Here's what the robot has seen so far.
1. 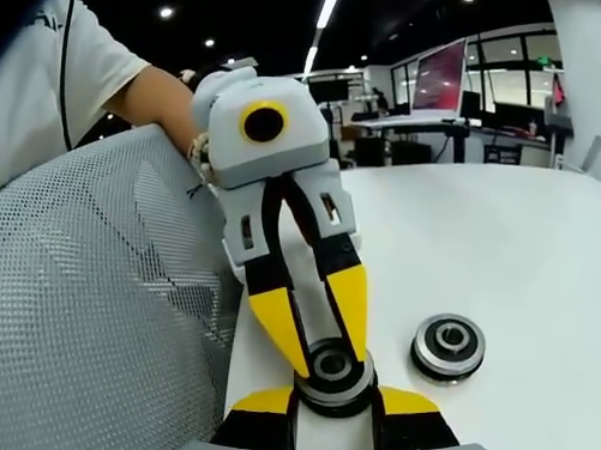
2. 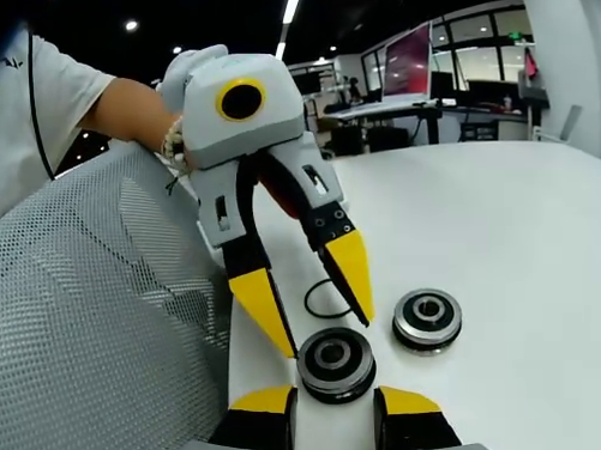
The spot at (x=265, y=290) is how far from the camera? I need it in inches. Estimated at 4.8 inches.
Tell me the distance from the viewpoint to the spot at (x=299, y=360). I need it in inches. It's 5.0 inches away.
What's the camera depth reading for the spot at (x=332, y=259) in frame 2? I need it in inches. The depth is 5.1 inches.
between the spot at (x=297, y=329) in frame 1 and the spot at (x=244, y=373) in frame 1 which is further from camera The spot at (x=244, y=373) in frame 1 sits farther back.
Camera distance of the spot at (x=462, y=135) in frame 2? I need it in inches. Approximately 55.2 inches.
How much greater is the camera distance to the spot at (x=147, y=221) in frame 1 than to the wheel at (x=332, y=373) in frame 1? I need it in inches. It's 2.6 inches deeper.
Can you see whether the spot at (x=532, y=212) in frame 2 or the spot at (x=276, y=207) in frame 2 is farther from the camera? The spot at (x=276, y=207) in frame 2 is further.
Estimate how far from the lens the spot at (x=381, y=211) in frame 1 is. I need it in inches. I'd say 12.0 inches.
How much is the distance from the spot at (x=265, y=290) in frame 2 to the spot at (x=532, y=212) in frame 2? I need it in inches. That's roughly 11.6 inches.
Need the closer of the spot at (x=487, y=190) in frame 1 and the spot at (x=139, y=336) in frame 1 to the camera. The spot at (x=139, y=336) in frame 1 is closer.
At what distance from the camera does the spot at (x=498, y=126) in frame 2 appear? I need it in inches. Its depth is about 51.7 inches.
